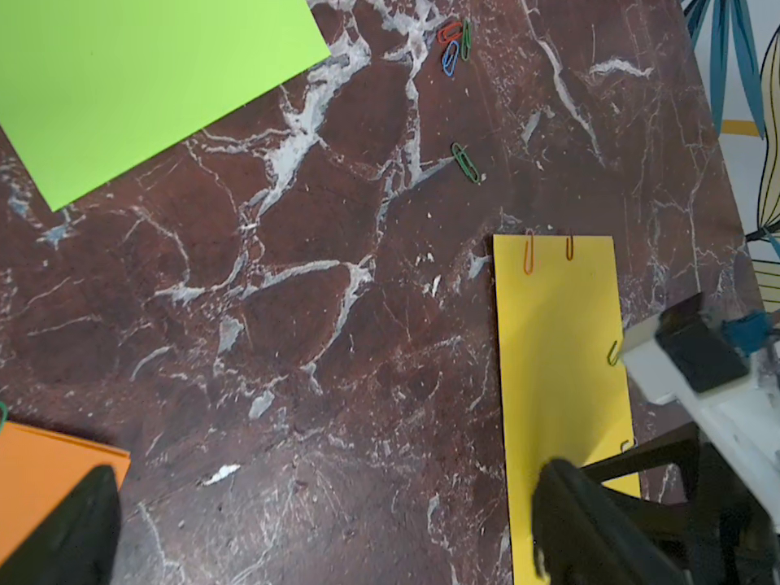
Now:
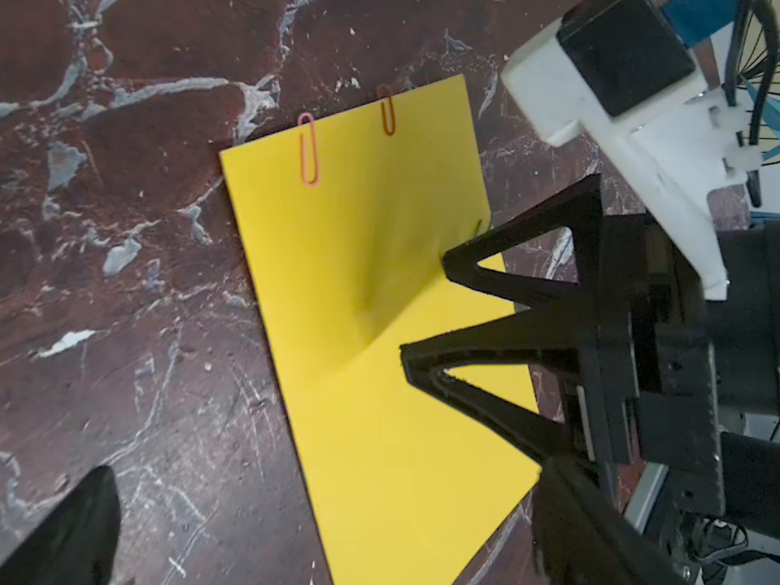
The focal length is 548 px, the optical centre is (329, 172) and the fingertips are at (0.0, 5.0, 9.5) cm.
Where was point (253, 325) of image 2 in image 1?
[349, 464]
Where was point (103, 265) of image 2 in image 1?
[249, 412]
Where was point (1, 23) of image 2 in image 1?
[198, 229]
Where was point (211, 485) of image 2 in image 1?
out of view
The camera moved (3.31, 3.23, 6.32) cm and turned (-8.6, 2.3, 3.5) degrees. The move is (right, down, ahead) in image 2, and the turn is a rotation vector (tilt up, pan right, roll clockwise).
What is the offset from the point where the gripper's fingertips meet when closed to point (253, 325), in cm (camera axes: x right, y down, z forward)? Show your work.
In image 1: (349, 464)
Lens distortion: small
Corrected for the turn = (349, 464) rotated by (8.6, -2.3, -3.5) degrees = (341, 364)
Parallax in x = 341 − 253 = 88 px
Pixels from centre = 341 − 329 = 12 px
Depth = (focal length × move right − pixels from centre × move ahead) ÷ parallax = (548 × 3.31 − 12 × 6.32) ÷ 88 = (1813.88 − 75.84) ÷ 88 = 1738.04 ÷ 88 = 19.8 cm
Right of the camera ≈ -2.7 cm
Down from the camera ≈ 5.1 cm
From the fingertips = (right, down, depth) − fingertips = (-2.7, 5.1, 19.8) − (0.0, 5.0, 9.5) = (-2.7, 0.1, 10.3) cm
Would the fingertips close on that exact spot? no
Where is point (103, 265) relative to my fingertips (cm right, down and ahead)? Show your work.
In image 1: (249, 412)
Lens distortion: small
Corrected for the turn = (249, 412) rotated by (8.6, -2.3, -3.5) degrees = (243, 325)
Parallax in x = 243 − 103 = 140 px
Pixels from centre = 243 − 329 = -86 px
Depth = (focal length × move right − pixels from centre × move ahead) ÷ parallax = (548 × 3.31 − (-86) × 6.32) ÷ 140 = (1813.88 − (-543.52)) ÷ 140 = 2357.4 ÷ 140 = 16.8 cm
Right of the camera ≈ -6.9 cm
Down from the camera ≈ 2.7 cm
From the fingertips = (right, down, depth) − fingertips = (-6.9, 2.7, 16.8) − (0.0, 5.0, 9.5) = (-6.9, -2.3, 7.3) cm
Would the fingertips close on that exact spot? no
